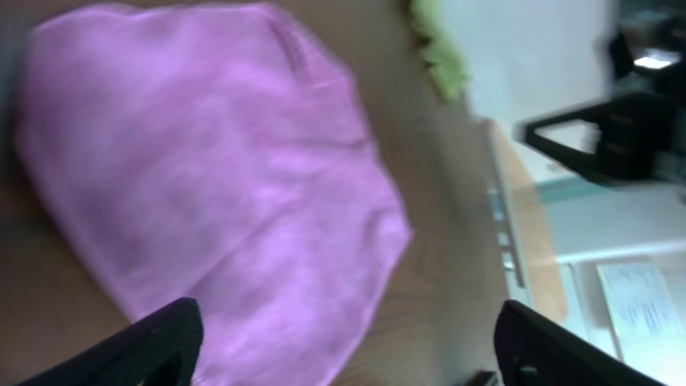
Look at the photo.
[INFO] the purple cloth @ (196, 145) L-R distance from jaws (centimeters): left 9
